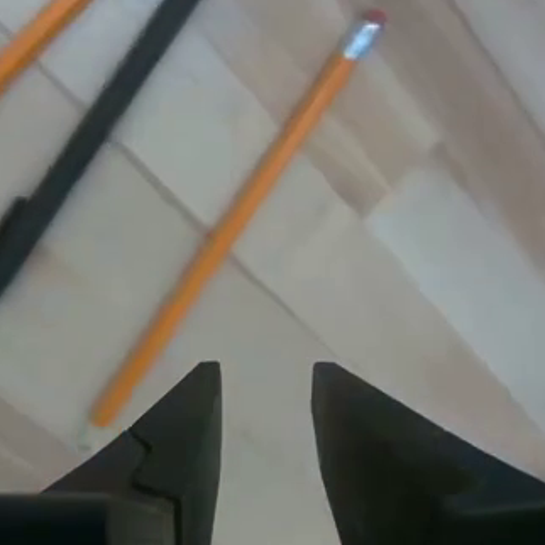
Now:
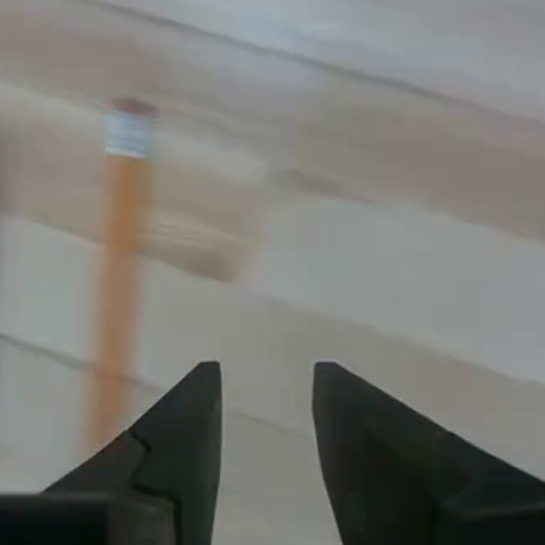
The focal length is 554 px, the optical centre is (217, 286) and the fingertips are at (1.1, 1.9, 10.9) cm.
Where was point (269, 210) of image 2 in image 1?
[417, 173]
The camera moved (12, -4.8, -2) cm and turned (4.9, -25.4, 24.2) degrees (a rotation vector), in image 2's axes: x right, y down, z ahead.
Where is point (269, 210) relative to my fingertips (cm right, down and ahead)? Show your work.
Match in image 1: (417, 173)
Lens distortion: small
Corrected for the turn = (417, 173) rotated by (-4.9, 25.4, -24.2) degrees = (673, 44)
Parallax in x = 673 - 269 = 404 px
Pixels from centre = 673 - 217 = 456 px
Depth = (focal length · move right - pixels from centre · move ahead) / parallax = (554 · 12 - 456 · (-2)) / 404 = (6648 - (-912)) / 404 = 7560 / 404 = 18.7 cm
Right of the camera = (x - centre x) · depth / focal length = (269 - 217) · 18.7 / 554 = 1.8 cm
Down from the camera = (y - centre y) · depth / focal length = (210 - 286) · 18.7 / 554 = -2.6 cm
From the fingertips = (right, down, depth) - fingertips = (1.8, -2.6, 18.7) - (1.1, 1.9, 10.9) = (0.7, -4.5, 7.8) cm
If I closed now, would that point be between the fingertips? no
